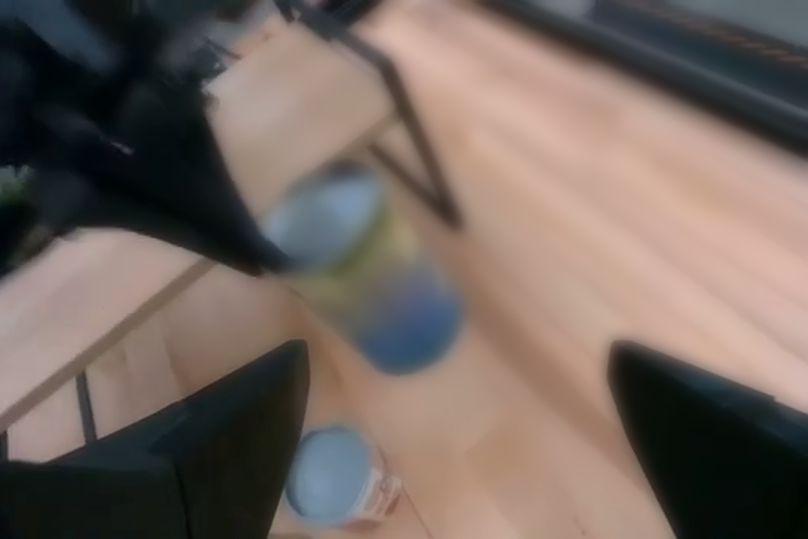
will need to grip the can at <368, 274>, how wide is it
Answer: The can at <368, 274>: about 5.9 cm.
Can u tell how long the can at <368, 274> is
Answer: 11.6 cm, roughly.
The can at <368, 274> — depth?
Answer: Estimated at 21.5 cm.
